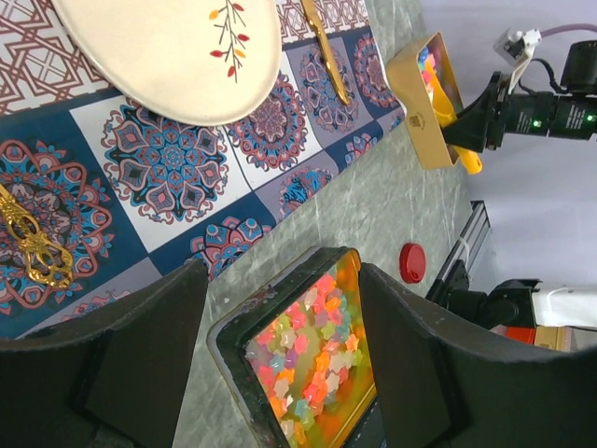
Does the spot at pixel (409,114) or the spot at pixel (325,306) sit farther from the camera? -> spot at pixel (409,114)
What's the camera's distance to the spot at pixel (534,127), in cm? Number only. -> 50.4
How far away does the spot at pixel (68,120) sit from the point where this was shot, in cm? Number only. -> 24.6
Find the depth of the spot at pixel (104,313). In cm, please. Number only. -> 9.1
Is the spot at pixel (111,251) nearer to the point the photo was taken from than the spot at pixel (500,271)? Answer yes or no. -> Yes
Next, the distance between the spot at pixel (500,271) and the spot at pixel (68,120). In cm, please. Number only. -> 95.3
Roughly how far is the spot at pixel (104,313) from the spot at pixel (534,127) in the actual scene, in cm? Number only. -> 58.3
